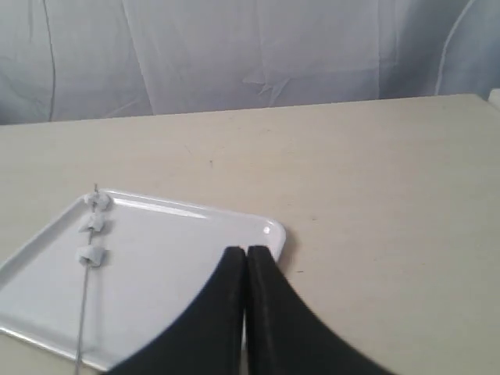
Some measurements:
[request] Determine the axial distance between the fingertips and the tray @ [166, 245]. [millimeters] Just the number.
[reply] 242
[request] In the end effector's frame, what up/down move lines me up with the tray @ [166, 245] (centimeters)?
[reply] 13.7 down
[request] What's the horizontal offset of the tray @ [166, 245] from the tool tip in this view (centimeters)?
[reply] 8.1 to the left
